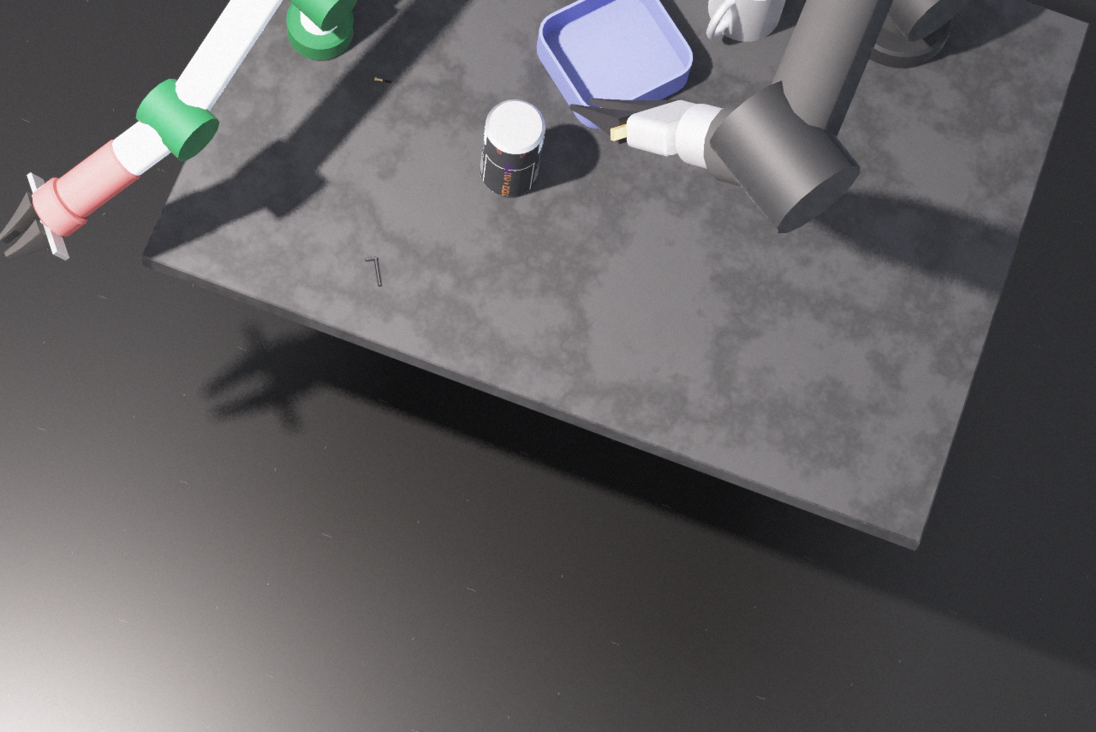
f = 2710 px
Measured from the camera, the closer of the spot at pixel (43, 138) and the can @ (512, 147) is the can @ (512, 147).
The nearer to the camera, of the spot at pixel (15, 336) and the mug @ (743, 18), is the mug @ (743, 18).
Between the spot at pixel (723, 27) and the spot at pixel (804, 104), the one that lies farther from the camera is the spot at pixel (723, 27).
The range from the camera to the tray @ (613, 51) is 3.14 m.
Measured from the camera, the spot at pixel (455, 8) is 3.15 m away.
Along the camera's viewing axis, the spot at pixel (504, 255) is 3.05 m out.
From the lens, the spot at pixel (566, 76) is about 3.09 m away.
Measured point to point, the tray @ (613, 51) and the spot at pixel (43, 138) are 0.97 m apart.
